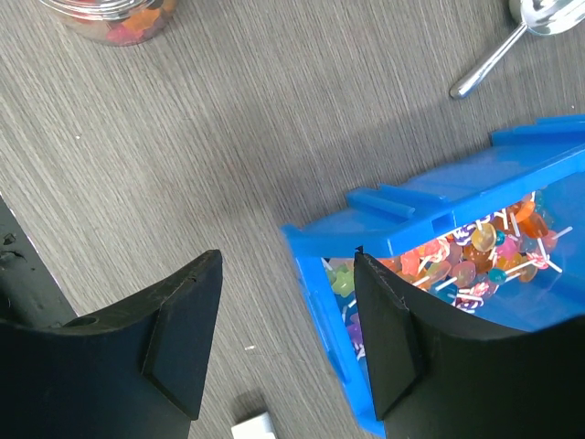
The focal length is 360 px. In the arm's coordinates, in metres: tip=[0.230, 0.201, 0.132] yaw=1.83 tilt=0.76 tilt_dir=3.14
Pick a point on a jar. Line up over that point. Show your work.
Jar: at (108, 22)
Spot straight below the gripper: (251, 220)
Gap right in the picture ≈ -0.078 m
Gap up in the picture ≈ 0.112 m
Picture right, in the arm's axes = (cos(yaw), sin(yaw)) = (cos(1.83), sin(1.83)) = (-0.256, 0.967)
Picture up, in the arm's axes = (-sin(yaw), cos(yaw)) = (-0.967, -0.256)
Move = gap right × picture right + gap up × picture up = -0.078 × (-0.256, 0.967) + 0.112 × (-0.967, -0.256) = (-0.088, -0.104) m
New position = tip + move = (0.230, 0.201) + (-0.088, -0.104) = (0.142, 0.097) m
Length of the move = √((-0.088)² + (-0.104)²) = 0.136 m
Lined up to begin with (within 0.02 m)? 0.136 ≥ 0.02, so no
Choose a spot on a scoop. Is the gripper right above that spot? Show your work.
Scoop: at (541, 17)
Spot straight below the gripper: (251, 220)
Gap right in the picture ≈ 0.207 m
Gap up in the picture ≈ 0.147 m
Picture right, in the arm's axes = (cos(yaw), sin(yaw)) = (cos(1.83), sin(1.83)) = (-0.256, 0.967)
Picture up, in the arm's axes = (-sin(yaw), cos(yaw)) = (-0.967, -0.256)
Move = gap right × picture right + gap up × picture up = 0.207 × (-0.256, 0.967) + 0.147 × (-0.967, -0.256) = (-0.195, 0.163) m
New position = tip + move = (0.230, 0.201) + (-0.195, 0.163) = (0.035, 0.364) m
Length of the move = √((-0.195)² + 0.163²) = 0.254 m
Lined up (within 0.02 m)? 0.254 ≥ 0.02, so no
